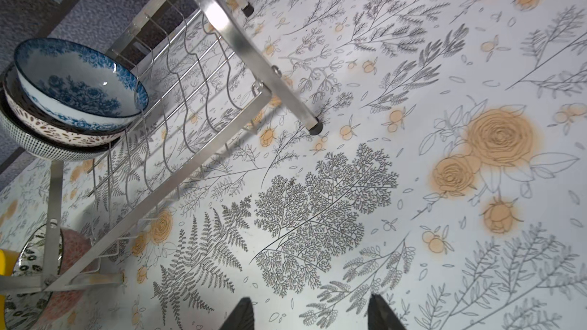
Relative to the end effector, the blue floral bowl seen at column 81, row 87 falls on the left.
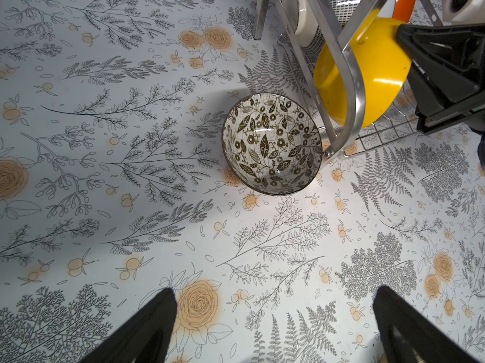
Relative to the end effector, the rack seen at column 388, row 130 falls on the right.
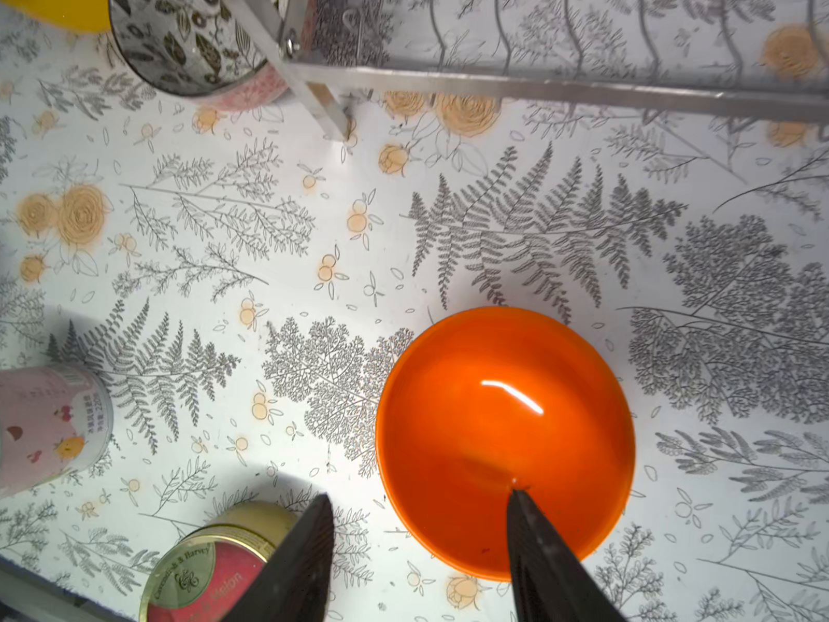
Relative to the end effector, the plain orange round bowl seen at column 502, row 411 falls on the right.
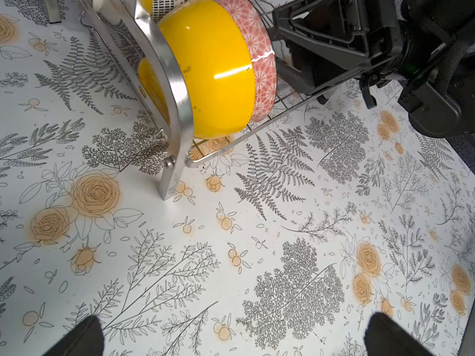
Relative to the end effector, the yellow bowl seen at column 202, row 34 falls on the left.
